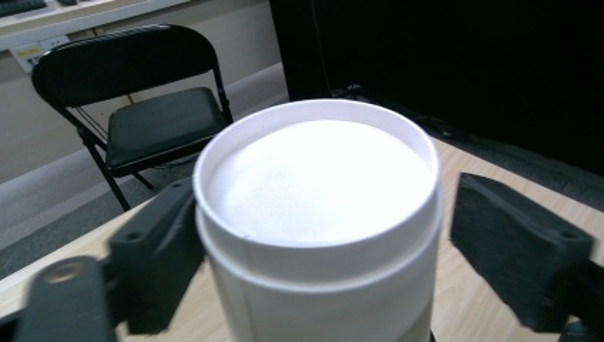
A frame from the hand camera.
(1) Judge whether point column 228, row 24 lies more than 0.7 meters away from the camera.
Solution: yes
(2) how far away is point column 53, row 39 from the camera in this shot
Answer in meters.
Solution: about 1.091 meters
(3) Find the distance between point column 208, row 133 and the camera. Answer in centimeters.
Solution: about 101.0 centimeters
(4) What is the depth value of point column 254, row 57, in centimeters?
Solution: about 164.8 centimeters
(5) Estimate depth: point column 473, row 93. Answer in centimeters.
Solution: about 110.7 centimeters
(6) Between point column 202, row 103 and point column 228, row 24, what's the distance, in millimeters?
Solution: about 561 millimeters
